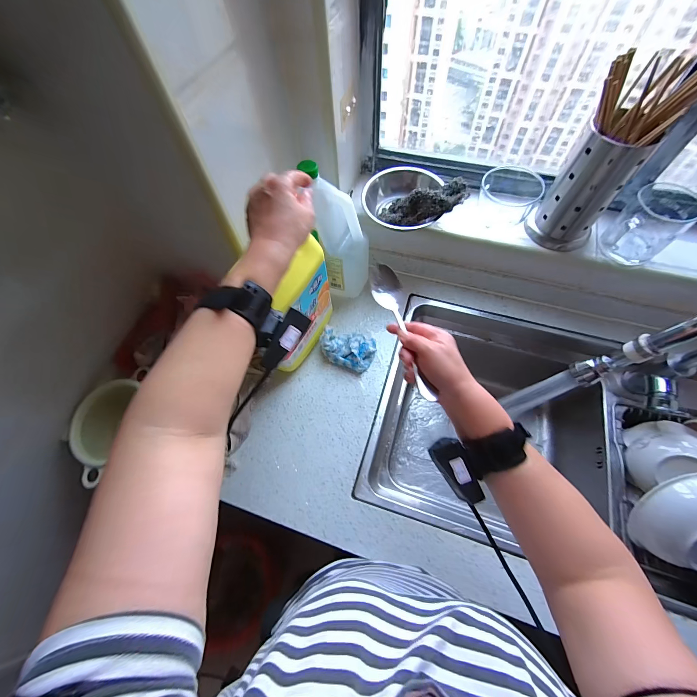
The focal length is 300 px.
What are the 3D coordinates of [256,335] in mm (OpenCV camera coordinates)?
(-90, -12, 294)

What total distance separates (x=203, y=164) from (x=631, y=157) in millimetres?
594

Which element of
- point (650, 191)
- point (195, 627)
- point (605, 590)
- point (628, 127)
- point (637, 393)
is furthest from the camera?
point (637, 393)

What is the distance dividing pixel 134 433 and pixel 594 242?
76.7 cm

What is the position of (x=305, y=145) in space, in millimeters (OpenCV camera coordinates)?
(-76, -359, 534)

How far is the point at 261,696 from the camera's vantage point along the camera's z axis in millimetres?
161

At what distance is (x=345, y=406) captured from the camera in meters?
0.58

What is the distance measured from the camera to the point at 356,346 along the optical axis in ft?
1.97

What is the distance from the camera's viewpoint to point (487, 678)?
0.630 ft

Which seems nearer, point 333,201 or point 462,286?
point 333,201

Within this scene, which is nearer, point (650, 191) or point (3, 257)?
point (3, 257)

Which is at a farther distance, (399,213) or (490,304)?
(490,304)

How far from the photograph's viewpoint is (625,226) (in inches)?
19.54

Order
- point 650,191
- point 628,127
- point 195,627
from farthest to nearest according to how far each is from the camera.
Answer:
1. point 650,191
2. point 628,127
3. point 195,627

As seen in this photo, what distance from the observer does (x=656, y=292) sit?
1.786ft

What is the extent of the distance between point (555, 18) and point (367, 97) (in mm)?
387

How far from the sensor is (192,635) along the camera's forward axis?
6.21 inches

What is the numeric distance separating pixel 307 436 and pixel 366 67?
668 millimetres

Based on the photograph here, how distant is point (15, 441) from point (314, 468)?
499mm

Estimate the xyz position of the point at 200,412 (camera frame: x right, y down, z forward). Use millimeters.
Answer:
(-114, 49, 233)

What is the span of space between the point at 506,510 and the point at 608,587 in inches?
3.45

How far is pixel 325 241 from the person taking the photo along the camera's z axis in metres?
0.57

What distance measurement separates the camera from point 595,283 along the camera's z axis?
0.59 meters
